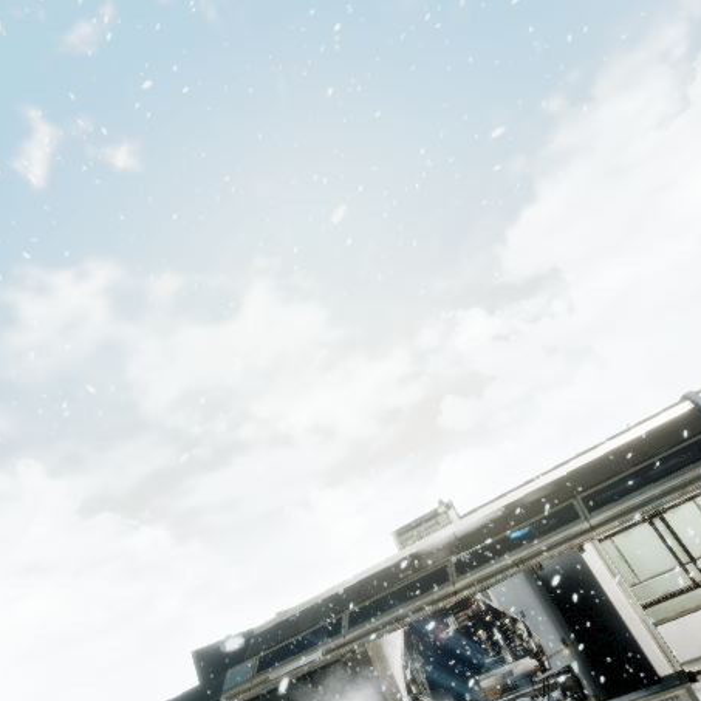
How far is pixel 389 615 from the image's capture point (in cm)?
1310

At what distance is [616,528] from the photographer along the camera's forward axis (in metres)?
10.8

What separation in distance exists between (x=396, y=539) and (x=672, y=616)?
9.99 m

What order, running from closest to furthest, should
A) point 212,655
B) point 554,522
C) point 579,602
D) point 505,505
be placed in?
1. point 579,602
2. point 505,505
3. point 212,655
4. point 554,522

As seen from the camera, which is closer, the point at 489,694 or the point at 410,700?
the point at 410,700

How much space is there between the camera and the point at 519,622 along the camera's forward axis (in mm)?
10865

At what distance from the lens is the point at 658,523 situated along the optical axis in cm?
1052

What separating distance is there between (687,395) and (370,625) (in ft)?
33.8

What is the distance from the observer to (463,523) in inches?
600

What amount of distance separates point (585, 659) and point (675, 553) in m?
2.91

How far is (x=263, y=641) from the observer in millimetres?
16574

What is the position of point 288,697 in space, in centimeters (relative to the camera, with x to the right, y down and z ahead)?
(-175, 963, 1318)

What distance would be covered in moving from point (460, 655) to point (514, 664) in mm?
4266

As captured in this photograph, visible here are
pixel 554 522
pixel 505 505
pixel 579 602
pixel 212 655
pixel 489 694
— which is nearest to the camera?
pixel 579 602

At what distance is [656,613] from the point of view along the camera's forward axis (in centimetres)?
1017

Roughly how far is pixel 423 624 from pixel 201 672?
958cm

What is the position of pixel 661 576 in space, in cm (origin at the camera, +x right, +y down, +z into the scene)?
(625, 463, 1029)

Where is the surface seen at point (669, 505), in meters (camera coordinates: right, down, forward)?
(6.50, 3.24, 10.52)

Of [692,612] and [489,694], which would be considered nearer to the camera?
[692,612]

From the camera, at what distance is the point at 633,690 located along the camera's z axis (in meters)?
9.96

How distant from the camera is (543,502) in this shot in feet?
44.9

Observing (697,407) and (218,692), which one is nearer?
(697,407)

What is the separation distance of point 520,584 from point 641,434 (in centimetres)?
561
